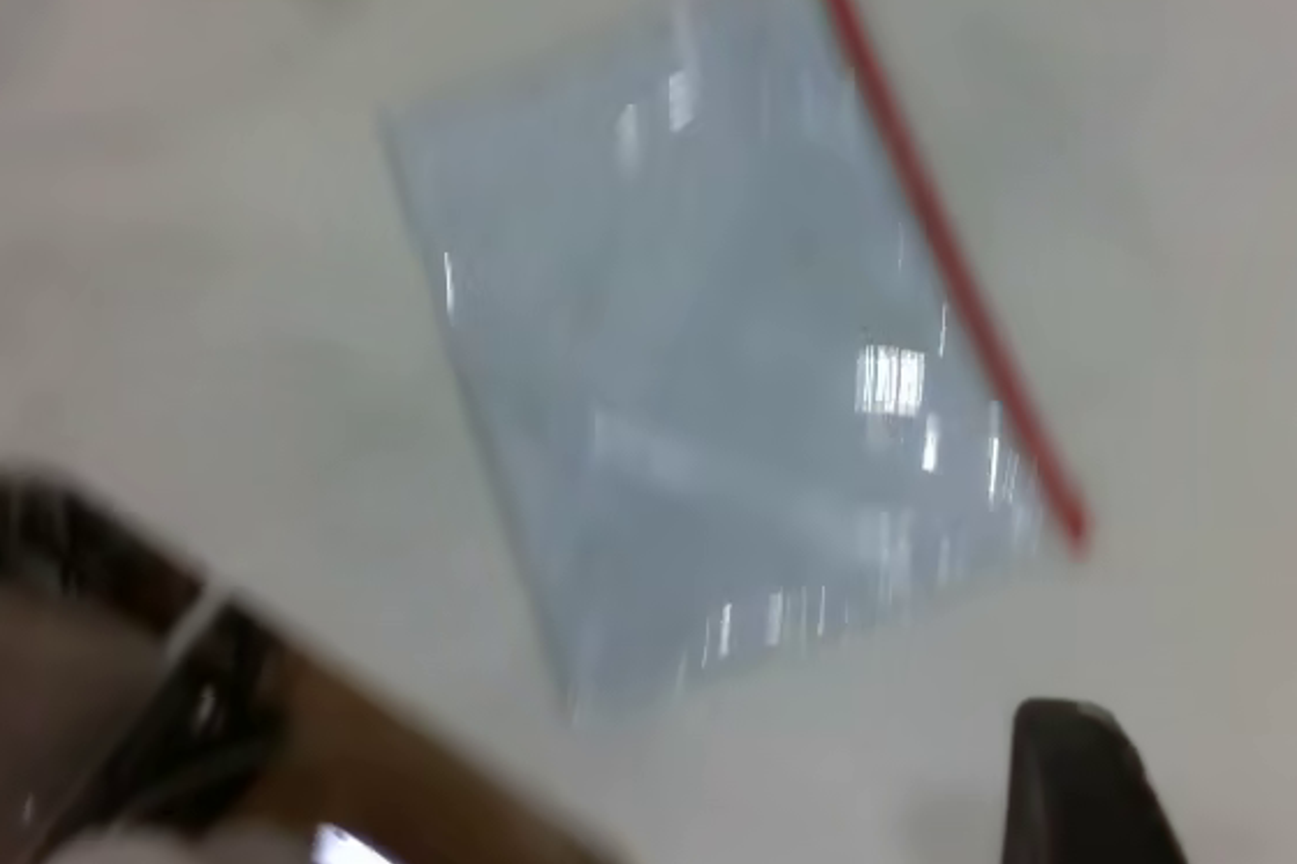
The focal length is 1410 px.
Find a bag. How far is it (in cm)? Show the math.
Position in the image: (707, 353)
Opposite edges: (574, 49), (840, 635)
Span in the image = sqrt((840 - 574)^2 + (635 - 49)^2) = 644 px
Real span: about 30.5 cm
Depth = focal length * real span / span in the image = 1410 * 30.5 / 644 = 66.8 cm
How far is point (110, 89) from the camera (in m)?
0.707
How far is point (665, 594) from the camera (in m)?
0.605
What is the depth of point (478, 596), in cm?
61.6
